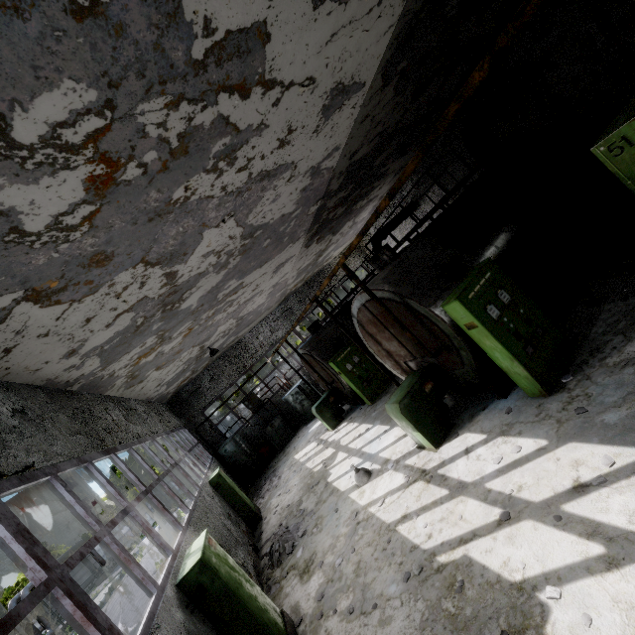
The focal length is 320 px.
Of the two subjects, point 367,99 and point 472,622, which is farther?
point 367,99

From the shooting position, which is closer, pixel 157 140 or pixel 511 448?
pixel 157 140

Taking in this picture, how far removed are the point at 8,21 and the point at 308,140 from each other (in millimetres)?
5353

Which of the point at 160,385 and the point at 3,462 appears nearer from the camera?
the point at 3,462

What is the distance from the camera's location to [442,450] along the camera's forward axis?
695 centimetres

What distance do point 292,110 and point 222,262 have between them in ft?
14.1

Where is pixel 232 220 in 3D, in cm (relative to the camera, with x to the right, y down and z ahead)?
(-192, -219, 719)

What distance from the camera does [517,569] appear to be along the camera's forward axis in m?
3.89

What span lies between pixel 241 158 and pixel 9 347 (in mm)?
4788

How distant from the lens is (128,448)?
26.7ft

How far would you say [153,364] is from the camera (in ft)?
36.7

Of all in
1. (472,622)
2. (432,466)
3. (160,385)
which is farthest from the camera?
(160,385)

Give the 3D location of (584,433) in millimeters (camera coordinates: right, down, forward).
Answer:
(3921, 1695, 4656)

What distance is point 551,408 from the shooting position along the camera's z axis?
5.53m

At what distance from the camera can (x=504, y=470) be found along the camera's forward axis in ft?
17.1

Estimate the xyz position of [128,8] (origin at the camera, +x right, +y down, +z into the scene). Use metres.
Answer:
(-1.61, -2.64, 2.71)

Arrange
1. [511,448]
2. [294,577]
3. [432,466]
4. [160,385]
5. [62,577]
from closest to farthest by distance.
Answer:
[62,577], [511,448], [432,466], [294,577], [160,385]

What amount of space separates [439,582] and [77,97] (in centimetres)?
723

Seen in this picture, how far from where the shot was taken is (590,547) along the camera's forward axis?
11.5 feet

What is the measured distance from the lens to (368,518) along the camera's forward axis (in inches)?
277

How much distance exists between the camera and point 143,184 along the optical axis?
436cm

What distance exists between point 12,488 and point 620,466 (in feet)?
24.2

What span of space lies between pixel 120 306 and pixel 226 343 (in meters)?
12.7
